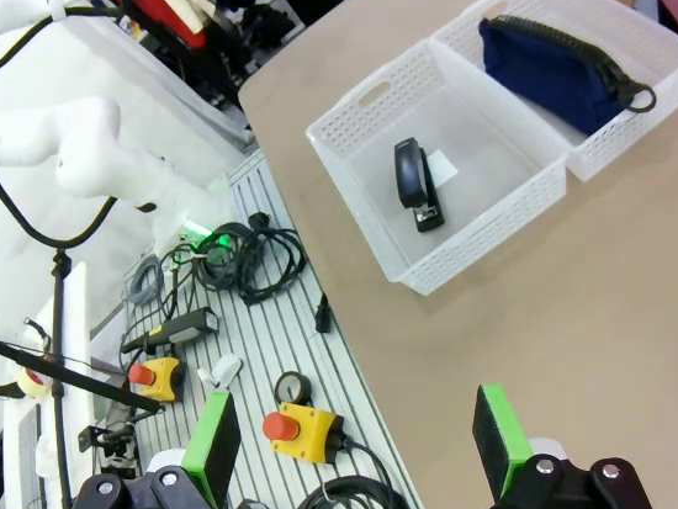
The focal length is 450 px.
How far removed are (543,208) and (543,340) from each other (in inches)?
5.54

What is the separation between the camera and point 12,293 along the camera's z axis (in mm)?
1698

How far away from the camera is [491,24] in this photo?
0.48 m

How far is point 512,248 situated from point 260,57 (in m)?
3.24

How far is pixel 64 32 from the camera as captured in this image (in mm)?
1381

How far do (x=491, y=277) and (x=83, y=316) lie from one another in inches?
39.14

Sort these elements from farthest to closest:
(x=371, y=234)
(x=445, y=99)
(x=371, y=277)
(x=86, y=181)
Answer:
(x=86, y=181)
(x=445, y=99)
(x=371, y=277)
(x=371, y=234)

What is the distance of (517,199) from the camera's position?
0.40 metres

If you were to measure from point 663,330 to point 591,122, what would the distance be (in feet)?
0.77

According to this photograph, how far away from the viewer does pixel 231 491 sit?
2.168 feet

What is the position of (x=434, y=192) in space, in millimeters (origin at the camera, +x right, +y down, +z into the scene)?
(111, -73, 515)

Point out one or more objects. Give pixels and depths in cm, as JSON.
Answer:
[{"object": "red button", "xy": [275, 427], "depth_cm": 55.4}]

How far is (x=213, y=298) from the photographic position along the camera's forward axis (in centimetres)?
87.8

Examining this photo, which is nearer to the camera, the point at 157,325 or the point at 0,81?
the point at 157,325

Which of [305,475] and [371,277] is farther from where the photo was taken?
[305,475]

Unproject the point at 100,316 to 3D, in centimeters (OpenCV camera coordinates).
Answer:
(-128.5, 32.0, 216.7)

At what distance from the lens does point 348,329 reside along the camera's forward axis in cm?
51.5

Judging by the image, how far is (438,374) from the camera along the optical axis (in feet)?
1.42
